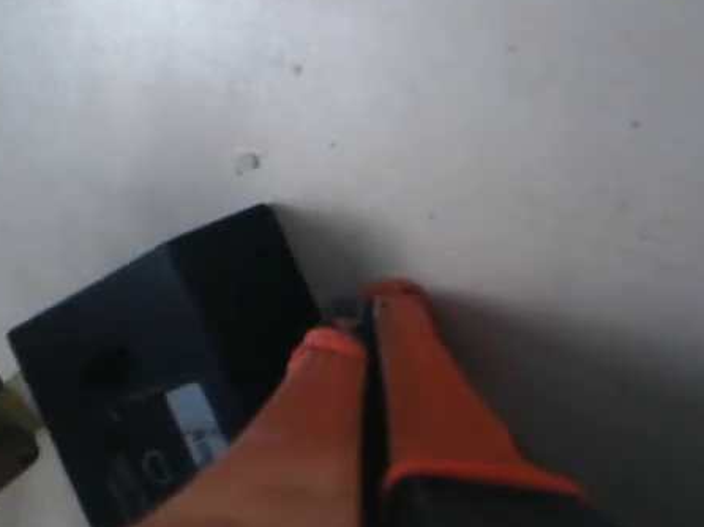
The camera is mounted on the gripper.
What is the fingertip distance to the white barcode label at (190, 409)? 2.8 centimeters
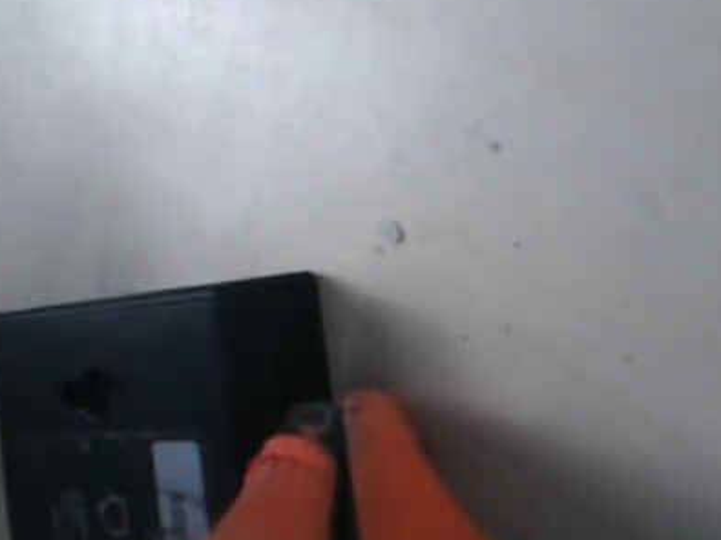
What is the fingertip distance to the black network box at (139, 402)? 2.9 centimeters
